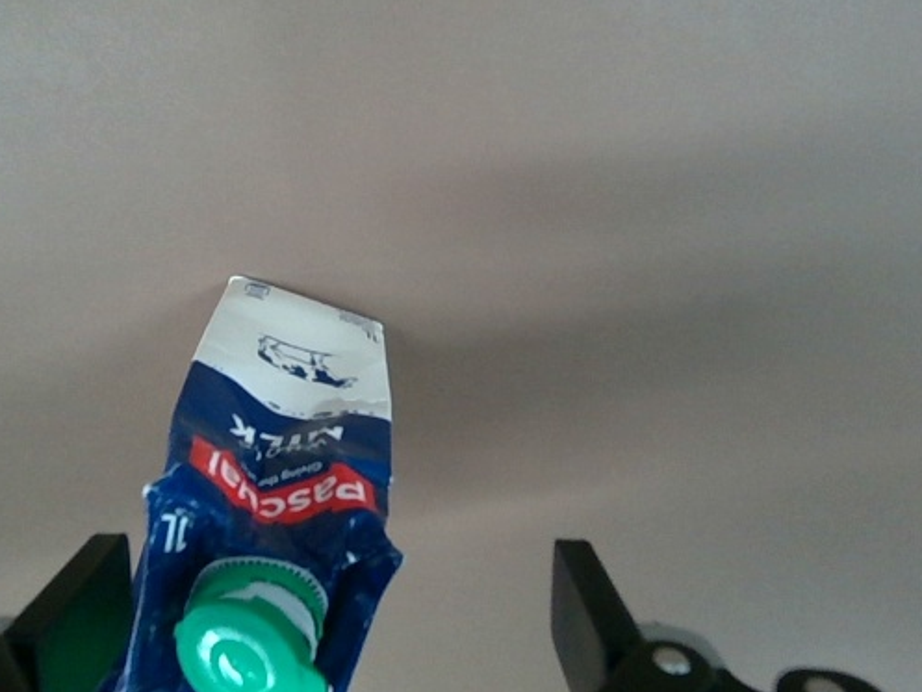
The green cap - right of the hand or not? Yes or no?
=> No.
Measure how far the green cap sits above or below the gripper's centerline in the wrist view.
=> 7mm down.
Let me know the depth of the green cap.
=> 147mm.
